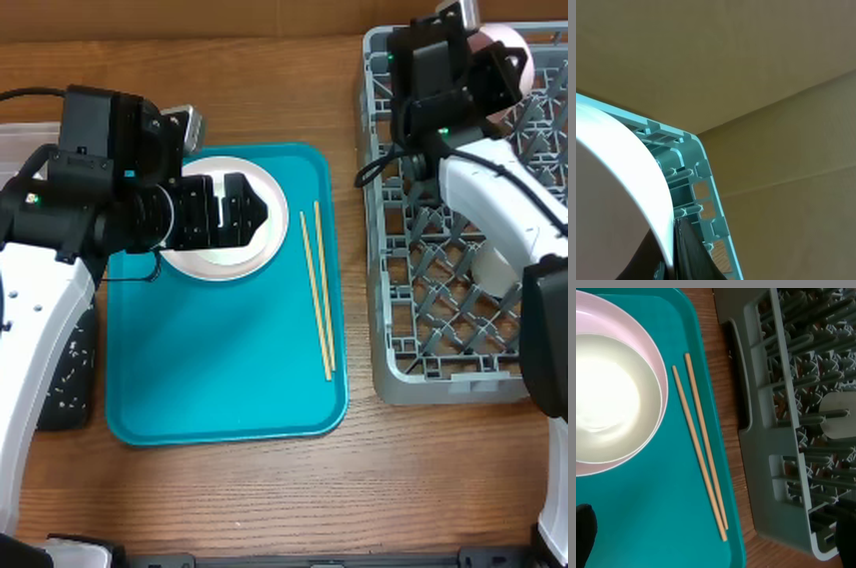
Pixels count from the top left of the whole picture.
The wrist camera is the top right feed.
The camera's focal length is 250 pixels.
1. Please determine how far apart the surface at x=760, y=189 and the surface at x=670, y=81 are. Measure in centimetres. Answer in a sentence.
They're about 39.0 cm apart.
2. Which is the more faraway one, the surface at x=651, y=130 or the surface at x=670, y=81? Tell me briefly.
Probably the surface at x=670, y=81.
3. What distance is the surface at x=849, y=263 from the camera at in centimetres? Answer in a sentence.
I'd say 57.1 cm.
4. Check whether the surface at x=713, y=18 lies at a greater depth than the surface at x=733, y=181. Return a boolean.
false
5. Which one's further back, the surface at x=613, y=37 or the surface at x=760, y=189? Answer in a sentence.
The surface at x=760, y=189 is further away.
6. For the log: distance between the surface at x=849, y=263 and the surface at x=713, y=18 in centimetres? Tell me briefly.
About 55.6 cm.
